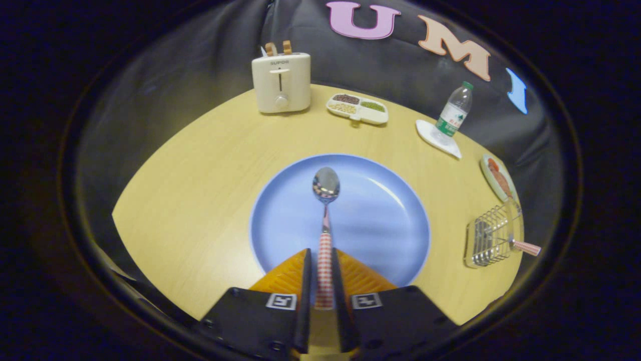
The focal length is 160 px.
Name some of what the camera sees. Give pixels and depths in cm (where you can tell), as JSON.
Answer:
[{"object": "spoon", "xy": [325, 200], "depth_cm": 20.6}, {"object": "wire cutlery holder", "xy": [490, 238]}, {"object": "blue plate", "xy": [380, 241], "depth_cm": 18.1}, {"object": "bench", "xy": [200, 200], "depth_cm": 19.9}]

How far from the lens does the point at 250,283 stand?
0.476 feet

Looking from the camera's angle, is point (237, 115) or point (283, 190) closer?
point (283, 190)

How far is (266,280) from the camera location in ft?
0.29

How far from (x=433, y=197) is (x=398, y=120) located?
28.6 cm

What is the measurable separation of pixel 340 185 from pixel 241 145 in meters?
0.21

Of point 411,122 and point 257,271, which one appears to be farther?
point 411,122

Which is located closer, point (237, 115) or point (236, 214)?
point (236, 214)

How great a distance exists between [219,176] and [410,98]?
0.71 m

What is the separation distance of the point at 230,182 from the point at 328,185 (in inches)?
5.90

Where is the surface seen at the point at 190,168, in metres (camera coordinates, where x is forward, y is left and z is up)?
(0.232, 0.257, 0.042)

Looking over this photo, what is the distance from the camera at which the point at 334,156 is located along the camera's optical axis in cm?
23.0

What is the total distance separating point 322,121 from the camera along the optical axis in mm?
340

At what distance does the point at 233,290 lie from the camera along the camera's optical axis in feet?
0.20

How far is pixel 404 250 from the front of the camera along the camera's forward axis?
16.9 centimetres

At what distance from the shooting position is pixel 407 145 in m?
0.32

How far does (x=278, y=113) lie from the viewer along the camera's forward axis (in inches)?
13.80

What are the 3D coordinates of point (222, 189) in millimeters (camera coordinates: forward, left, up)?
(214, 156, -4)
